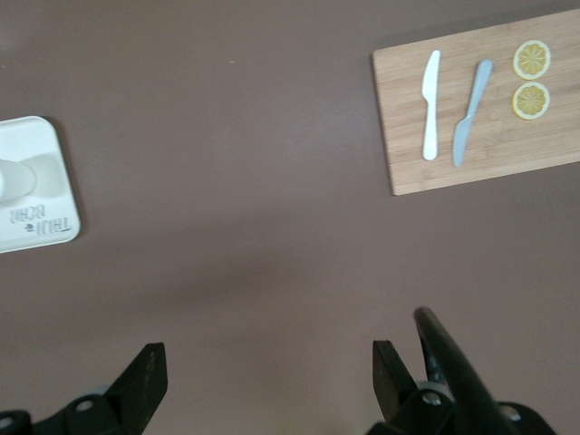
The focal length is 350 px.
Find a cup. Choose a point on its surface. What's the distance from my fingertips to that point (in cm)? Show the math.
Where the fingertips would meet: pixel (269, 346), depth: about 16.4 cm
Cup: pixel (16, 176), depth: about 56.5 cm
Ahead = object depth - fingertip depth = 56.5 - 16.4 = 40.1 cm
Right of the fingertips: about -43.8 cm
Down from the fingertips: about -12.9 cm
Straight-line distance = sqrt(ahead^2 + right^2 + down^2) = sqrt(40.1^2 + (-43.8)^2 + (-12.9)^2) = 60.8 cm
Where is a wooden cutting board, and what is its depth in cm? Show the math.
Pixel: (506, 144)
Edge pixels: (472, 30), (500, 175)
Size in the image = sqrt((500 - 472)^2 + (175 - 30)^2) = 148 px
True size: about 23.5 cm
Depth = focal length * true size / size in the image = 350 * 23.5 / 148 = 55.6 cm
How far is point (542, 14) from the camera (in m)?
0.556
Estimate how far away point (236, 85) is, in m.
0.582
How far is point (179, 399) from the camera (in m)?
0.672
